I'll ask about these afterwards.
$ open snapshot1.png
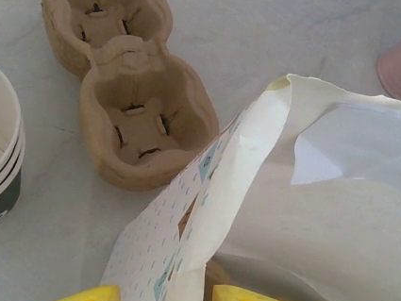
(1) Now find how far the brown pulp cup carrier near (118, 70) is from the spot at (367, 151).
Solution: 22.2 centimeters or so.
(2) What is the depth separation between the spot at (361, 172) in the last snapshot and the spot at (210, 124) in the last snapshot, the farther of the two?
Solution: That's about 16.9 centimeters.
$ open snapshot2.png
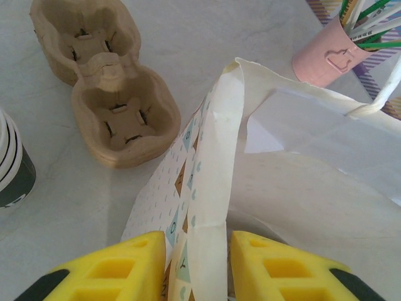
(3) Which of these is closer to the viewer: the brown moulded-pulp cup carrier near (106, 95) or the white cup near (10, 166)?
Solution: The closer one is the white cup.
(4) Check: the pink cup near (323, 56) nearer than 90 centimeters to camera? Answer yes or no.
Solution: Yes.
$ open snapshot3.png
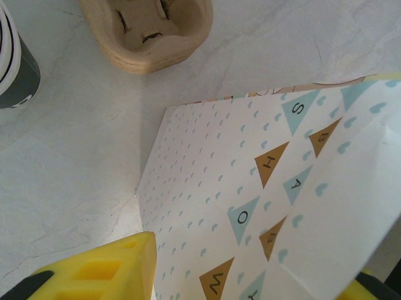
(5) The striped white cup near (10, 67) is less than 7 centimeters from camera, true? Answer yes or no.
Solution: No.
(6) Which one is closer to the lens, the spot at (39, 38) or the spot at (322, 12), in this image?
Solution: The spot at (39, 38) is closer.
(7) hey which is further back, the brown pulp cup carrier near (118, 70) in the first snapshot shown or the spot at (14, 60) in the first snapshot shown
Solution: The spot at (14, 60) in the first snapshot shown sits farther back.
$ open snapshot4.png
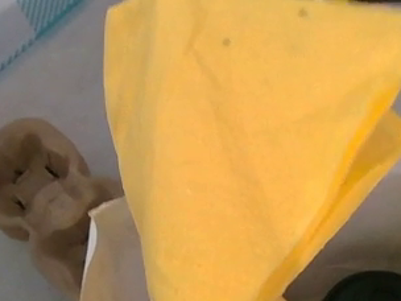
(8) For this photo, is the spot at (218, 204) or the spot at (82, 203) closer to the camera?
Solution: The spot at (218, 204) is the nearer one.
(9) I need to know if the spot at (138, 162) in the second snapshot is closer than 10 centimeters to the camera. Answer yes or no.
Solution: No.
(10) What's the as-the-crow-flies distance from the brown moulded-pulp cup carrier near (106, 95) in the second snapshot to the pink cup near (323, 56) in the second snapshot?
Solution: I get 37.3 centimeters.
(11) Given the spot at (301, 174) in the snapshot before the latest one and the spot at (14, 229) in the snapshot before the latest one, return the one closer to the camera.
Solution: That would be the spot at (301, 174) in the snapshot before the latest one.
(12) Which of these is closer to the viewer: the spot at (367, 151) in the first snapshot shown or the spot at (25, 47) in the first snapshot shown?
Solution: I'd say the spot at (367, 151) in the first snapshot shown.
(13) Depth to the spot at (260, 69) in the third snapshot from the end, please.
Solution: The camera is 8.5 centimeters from the spot at (260, 69) in the third snapshot from the end.
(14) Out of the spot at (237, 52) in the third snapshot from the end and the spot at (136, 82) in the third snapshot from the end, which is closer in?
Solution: It's the spot at (136, 82) in the third snapshot from the end.
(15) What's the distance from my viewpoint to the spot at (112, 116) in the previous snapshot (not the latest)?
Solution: Its depth is about 27.6 centimeters.
